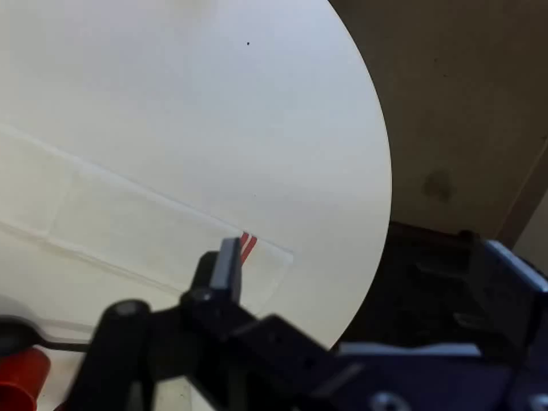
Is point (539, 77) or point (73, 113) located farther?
point (539, 77)

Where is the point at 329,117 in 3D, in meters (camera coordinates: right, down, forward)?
(0.074, -0.118, 0.562)

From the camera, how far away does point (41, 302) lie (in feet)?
2.04

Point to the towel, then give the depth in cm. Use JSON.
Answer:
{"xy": [114, 213], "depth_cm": 57.7}

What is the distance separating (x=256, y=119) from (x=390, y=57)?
38.59 inches

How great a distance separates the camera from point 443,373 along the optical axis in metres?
0.09

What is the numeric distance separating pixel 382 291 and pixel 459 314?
0.19 metres

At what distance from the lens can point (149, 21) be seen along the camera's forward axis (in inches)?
19.14

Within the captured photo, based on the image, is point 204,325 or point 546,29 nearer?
point 204,325

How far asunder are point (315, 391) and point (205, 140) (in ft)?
1.64

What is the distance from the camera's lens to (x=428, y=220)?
1.62 metres

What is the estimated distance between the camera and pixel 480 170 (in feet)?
5.11

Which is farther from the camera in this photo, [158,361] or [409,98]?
[409,98]

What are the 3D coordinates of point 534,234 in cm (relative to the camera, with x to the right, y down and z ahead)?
(96.0, 10.9, 154.5)

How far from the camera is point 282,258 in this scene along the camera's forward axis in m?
0.64

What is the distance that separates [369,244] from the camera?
25.77 inches

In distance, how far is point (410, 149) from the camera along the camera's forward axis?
149.1 cm

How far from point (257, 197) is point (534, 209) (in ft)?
4.55
